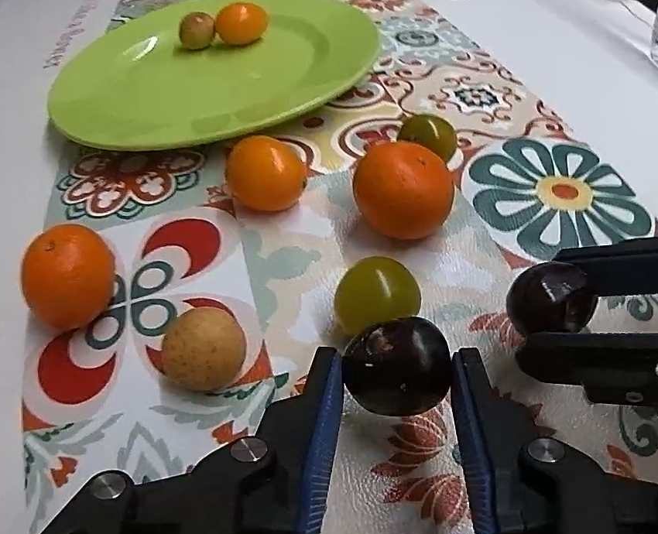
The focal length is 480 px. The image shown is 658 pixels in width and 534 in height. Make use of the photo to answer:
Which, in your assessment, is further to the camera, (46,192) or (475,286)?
(46,192)

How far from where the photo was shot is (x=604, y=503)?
2.34 inches

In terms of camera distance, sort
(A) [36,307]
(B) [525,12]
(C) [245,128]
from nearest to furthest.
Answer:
(A) [36,307] < (C) [245,128] < (B) [525,12]

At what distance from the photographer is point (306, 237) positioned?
191mm

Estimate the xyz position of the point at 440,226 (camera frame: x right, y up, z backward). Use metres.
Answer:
(0.046, 0.017, -0.191)

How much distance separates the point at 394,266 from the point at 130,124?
0.170m

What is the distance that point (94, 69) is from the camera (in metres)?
0.276

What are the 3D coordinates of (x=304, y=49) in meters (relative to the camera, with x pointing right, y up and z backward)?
(-0.019, 0.143, -0.291)

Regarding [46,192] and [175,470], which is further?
[46,192]

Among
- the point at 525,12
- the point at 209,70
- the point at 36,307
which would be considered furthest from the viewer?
the point at 525,12

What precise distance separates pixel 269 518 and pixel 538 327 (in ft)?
0.310

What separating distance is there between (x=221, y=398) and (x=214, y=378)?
0.012 m

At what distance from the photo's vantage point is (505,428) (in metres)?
0.086

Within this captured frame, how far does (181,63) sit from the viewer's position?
290 mm

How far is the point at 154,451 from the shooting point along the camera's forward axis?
0.448 ft

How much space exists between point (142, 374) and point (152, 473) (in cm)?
3.6

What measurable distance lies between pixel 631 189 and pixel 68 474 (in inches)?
10.74

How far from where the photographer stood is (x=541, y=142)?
0.751 ft

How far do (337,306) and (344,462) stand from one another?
1.91 inches

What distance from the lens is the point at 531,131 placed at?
236mm

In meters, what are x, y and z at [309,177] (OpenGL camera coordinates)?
(-0.009, 0.040, -0.214)

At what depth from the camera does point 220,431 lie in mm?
141

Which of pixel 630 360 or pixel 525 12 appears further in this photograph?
pixel 525 12
